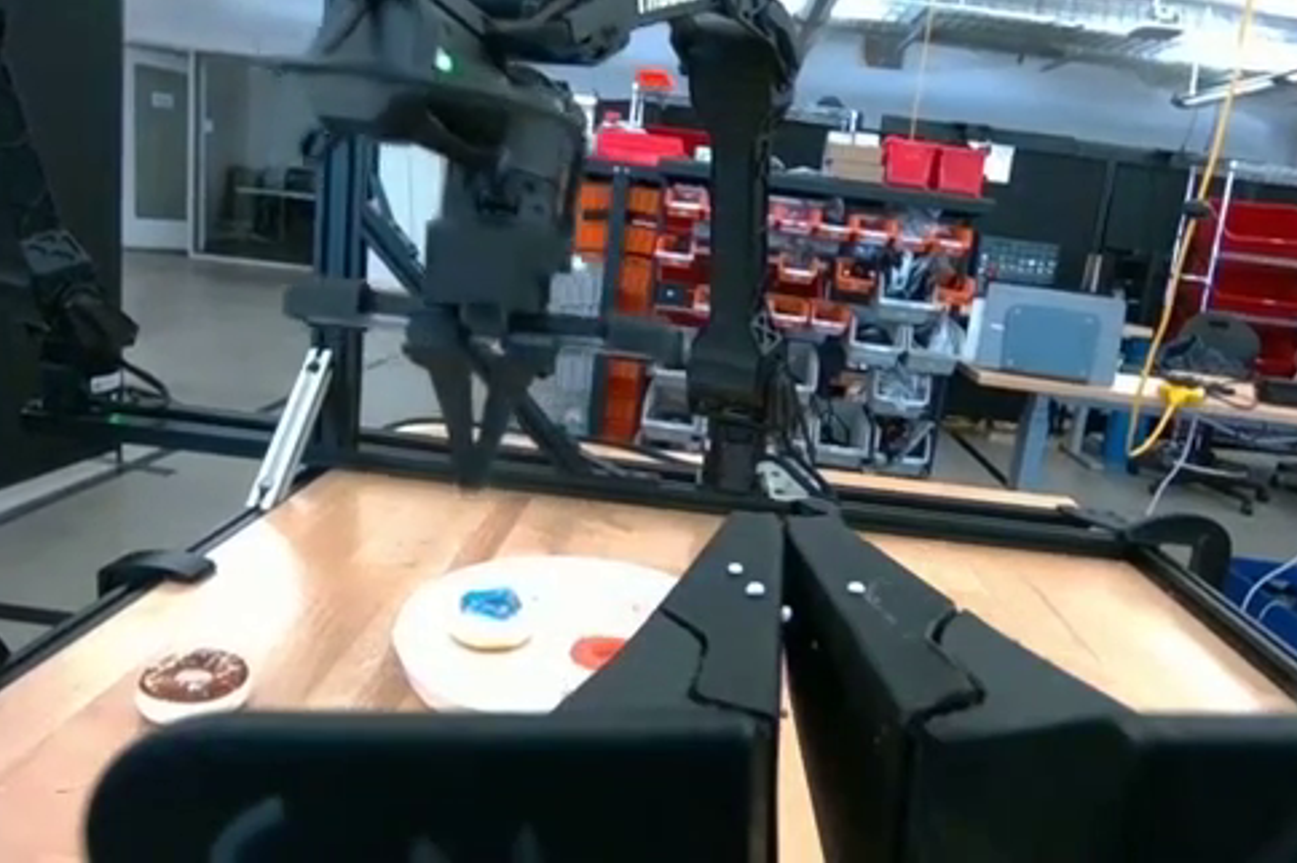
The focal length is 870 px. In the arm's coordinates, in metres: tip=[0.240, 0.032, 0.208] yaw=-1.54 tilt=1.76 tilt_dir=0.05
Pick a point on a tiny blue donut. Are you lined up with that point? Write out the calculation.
Tiny blue donut: at (491, 609)
Spot straight below the gripper: below the picture
Gap right in the picture: about -0.111 m
Gap up in the picture: about 0.376 m
Picture right, in the arm's axes = (cos(yaw), sin(yaw)) = (cos(-1.54), sin(-1.54)) = (0.031, -1.000)
Picture up, in the arm's axes = (-sin(yaw), cos(yaw)) = (1.000, 0.031)
Move = gap right * picture right + gap up * picture up = -0.111 * (0.031, -1.000) + 0.376 * (1.000, 0.031) = (0.373, 0.123) m
Goal = tip + move = (0.240, 0.032) + (0.373, 0.123) = (0.613, 0.155) m
Length of the move = sqrt(0.373^2 + 0.123^2) = 0.393 m
Lined up (within 0.02 m)? 0.393 >= 0.02, so no
